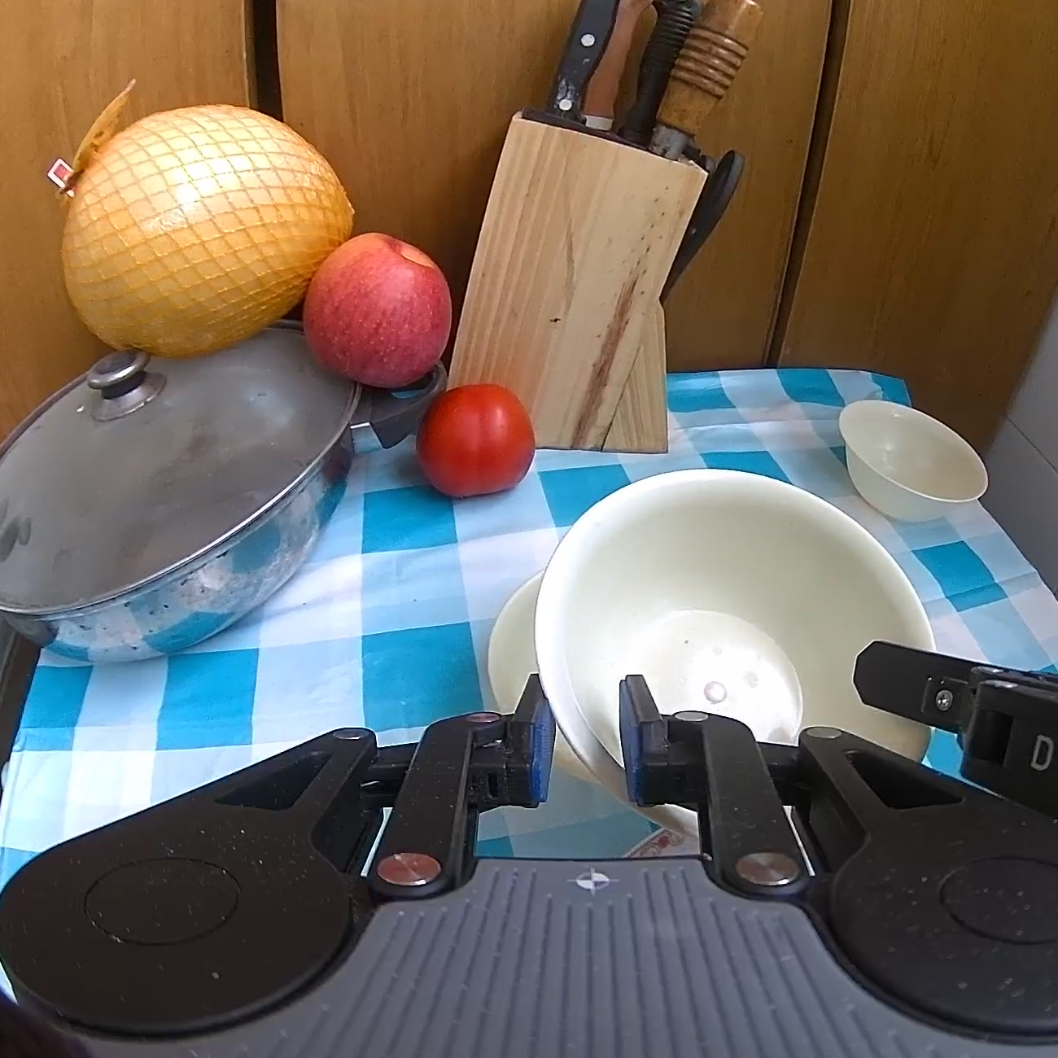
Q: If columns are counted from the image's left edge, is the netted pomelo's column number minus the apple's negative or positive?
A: negative
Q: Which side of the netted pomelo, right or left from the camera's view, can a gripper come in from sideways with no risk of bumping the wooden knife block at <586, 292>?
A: left
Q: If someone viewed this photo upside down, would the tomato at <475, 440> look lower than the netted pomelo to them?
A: no
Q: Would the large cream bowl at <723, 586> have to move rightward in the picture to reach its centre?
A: no
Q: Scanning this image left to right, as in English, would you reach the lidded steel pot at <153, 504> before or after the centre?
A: before
